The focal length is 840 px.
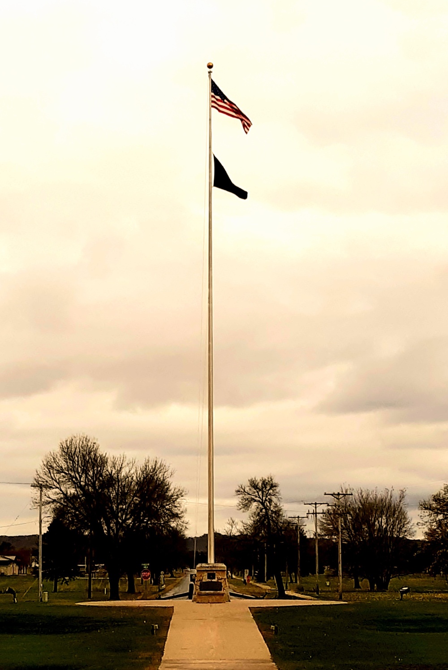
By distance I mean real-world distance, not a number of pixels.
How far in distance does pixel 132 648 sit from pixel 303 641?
411cm

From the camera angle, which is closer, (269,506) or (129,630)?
(129,630)

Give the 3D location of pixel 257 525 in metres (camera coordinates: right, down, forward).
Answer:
(2.20, 12.38, 54.59)

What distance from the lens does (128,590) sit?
6625 centimetres

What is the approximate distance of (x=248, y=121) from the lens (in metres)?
30.6

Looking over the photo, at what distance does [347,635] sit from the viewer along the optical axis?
70.6ft

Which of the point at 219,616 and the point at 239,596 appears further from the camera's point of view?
the point at 239,596

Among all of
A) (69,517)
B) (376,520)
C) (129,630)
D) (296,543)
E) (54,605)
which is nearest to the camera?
(129,630)

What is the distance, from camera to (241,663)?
642 inches

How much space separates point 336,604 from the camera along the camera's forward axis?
31.5m

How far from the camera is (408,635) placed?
21.6m

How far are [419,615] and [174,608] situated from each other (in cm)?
795

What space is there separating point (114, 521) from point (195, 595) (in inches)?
862

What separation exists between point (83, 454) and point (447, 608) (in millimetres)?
26790

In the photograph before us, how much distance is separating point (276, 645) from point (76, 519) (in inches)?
1224

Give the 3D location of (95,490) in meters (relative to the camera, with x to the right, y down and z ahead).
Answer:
(-7.57, 9.18, 49.44)

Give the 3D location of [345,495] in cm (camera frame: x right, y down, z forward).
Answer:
(931, 1230, 6419)

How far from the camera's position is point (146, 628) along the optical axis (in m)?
22.6

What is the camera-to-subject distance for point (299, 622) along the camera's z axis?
24281mm

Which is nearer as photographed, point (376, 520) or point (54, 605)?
point (54, 605)

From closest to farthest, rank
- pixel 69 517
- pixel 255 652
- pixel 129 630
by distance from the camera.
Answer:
1. pixel 255 652
2. pixel 129 630
3. pixel 69 517

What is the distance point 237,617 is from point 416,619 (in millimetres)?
5937

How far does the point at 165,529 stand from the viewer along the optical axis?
51.1 metres
